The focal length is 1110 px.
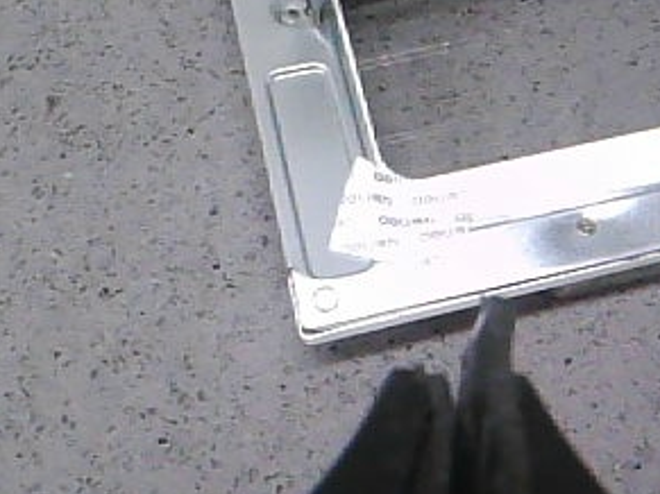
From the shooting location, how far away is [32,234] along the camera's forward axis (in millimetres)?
362

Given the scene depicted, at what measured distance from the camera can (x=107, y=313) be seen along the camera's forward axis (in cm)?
34.6

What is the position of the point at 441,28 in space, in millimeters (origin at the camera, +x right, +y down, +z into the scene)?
(38, -76, 384)

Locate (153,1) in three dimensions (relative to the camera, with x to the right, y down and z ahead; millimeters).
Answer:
(-62, -88, 404)

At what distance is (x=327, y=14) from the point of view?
1.119 feet

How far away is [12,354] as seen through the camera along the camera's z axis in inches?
13.49

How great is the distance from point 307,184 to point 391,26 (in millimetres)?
97

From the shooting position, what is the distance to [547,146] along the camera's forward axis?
35.6 cm

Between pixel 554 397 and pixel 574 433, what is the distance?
1.2 cm

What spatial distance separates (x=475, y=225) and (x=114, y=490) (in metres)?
0.123

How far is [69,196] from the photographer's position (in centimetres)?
36.8

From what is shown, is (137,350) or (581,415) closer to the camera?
(581,415)

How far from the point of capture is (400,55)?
14.96 inches

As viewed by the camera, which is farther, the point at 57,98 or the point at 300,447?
the point at 57,98

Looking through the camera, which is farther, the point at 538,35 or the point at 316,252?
the point at 538,35

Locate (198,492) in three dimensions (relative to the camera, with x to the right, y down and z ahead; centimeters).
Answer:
(-3.5, 6.7, 31.6)

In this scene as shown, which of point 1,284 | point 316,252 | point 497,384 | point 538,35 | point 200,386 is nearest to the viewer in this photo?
point 497,384

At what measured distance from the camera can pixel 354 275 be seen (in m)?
0.301

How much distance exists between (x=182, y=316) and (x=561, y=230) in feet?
0.385

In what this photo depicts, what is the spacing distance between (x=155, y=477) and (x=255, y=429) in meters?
0.029

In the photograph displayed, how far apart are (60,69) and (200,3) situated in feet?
0.174

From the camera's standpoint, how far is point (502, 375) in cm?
11.9

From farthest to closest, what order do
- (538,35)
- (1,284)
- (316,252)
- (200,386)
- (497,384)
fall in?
(538,35) > (1,284) > (200,386) > (316,252) > (497,384)
